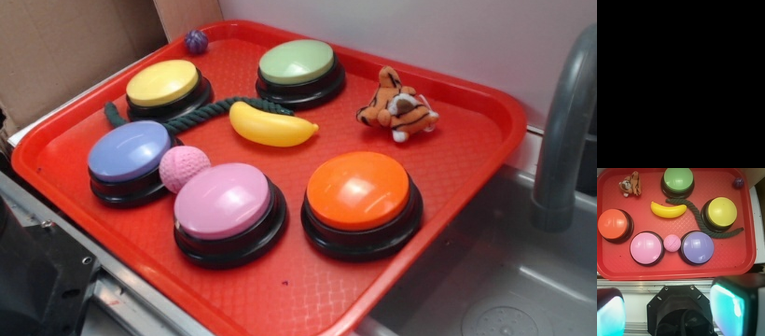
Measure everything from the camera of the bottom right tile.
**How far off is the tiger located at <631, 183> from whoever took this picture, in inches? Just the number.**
10

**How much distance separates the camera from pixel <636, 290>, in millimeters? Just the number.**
269

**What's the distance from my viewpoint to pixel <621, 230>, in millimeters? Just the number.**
249

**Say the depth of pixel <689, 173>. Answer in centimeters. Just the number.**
27

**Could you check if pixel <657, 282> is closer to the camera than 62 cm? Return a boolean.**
True

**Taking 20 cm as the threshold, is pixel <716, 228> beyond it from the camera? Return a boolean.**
True

